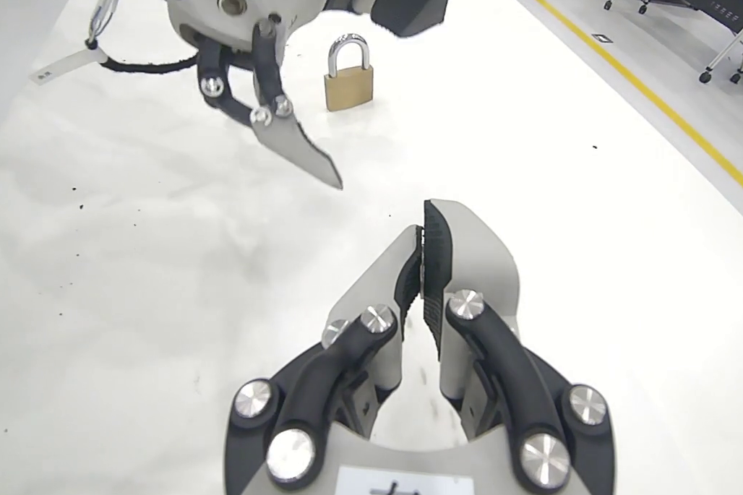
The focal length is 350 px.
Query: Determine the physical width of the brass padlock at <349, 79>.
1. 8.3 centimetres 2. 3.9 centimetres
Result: 2
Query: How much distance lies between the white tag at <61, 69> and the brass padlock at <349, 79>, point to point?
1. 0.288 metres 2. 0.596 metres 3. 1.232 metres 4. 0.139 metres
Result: 1
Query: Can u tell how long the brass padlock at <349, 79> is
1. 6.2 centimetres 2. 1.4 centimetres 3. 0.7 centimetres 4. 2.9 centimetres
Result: 1
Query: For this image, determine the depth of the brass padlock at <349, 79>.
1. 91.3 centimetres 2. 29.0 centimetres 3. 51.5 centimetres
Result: 2
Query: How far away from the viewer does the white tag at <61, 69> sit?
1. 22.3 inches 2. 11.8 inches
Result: 2
